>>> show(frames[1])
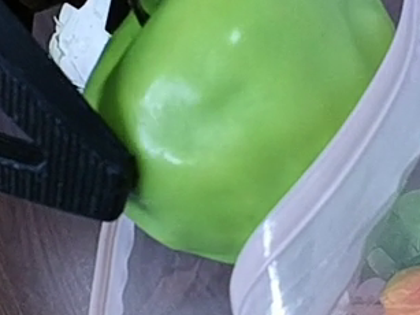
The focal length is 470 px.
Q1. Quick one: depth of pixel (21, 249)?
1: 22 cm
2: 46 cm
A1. 2: 46 cm

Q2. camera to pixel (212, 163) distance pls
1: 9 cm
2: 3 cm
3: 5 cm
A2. 1: 9 cm

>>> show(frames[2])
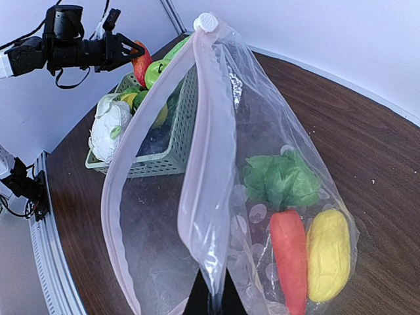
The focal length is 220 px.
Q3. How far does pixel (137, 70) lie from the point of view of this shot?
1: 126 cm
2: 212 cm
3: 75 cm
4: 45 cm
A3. 4: 45 cm

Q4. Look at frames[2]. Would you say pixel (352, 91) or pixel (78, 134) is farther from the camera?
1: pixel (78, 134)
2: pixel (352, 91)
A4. 1: pixel (78, 134)

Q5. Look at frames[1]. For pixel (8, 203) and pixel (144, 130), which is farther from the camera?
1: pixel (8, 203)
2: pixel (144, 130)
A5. 1: pixel (8, 203)

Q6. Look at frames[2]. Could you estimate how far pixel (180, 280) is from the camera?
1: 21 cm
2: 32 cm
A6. 2: 32 cm

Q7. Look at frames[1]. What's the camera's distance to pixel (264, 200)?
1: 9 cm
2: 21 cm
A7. 1: 9 cm

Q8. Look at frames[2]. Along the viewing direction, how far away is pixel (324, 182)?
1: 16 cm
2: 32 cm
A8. 2: 32 cm

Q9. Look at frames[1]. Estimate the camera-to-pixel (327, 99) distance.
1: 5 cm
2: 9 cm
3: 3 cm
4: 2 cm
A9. 2: 9 cm

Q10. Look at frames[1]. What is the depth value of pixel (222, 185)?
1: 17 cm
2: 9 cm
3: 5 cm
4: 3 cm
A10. 2: 9 cm

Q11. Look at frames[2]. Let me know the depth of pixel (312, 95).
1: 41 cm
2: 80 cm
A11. 1: 41 cm

